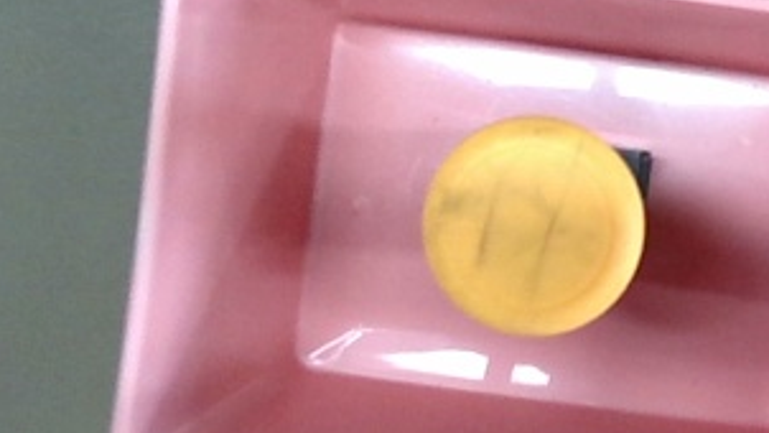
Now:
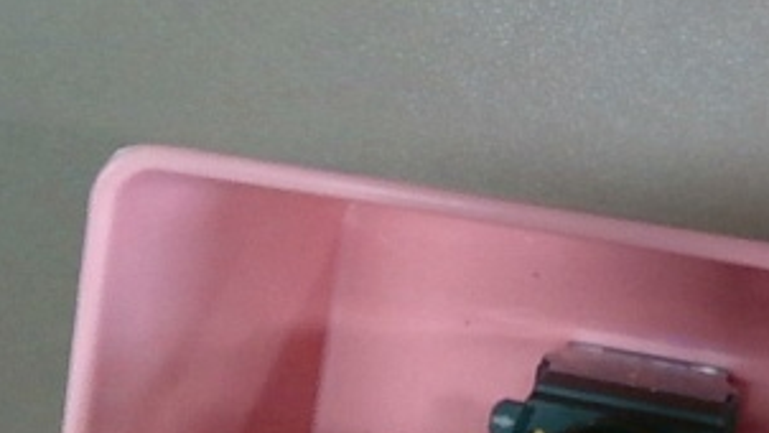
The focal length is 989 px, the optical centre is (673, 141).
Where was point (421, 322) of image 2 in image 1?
[398, 121]
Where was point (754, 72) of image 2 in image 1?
out of view
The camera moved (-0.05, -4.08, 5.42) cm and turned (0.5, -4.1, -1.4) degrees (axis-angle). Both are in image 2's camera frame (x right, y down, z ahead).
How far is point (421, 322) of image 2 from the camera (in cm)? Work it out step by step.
In image 1: (398, 121)
Lens distortion: small
Without the rotation = (398, 121) rotated by (-0.5, 4.1, 1.4) degrees = (473, 124)
Parallax in y = 124 - 322 = -198 px
Pixels from centre = 124 - 141 = -17 px
Depth = (focal length * move down - pixels from centre * move ahead) / parallax = (989 * (-4.08) - (-17) * 5.42) / (-198) = (-4035.12 - (-92.14)) / (-198) = -3942.98 / (-198) = 19.9 cm
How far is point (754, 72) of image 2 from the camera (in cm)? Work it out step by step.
In image 1: out of view, so can't triangulate
Estimated depth ≈ 19.5 cm
